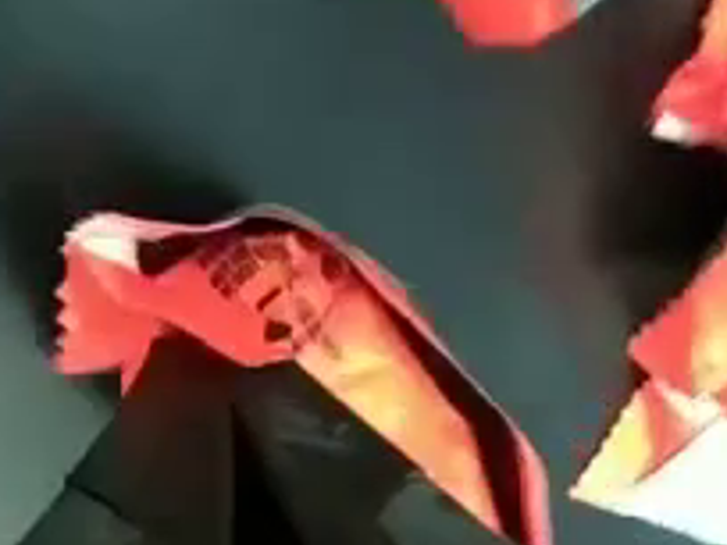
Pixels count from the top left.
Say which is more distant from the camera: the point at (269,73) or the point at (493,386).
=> point at (493,386)
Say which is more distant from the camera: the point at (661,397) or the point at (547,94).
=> point at (661,397)
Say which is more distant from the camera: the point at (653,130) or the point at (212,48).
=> point at (653,130)
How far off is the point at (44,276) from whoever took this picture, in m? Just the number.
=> 0.113
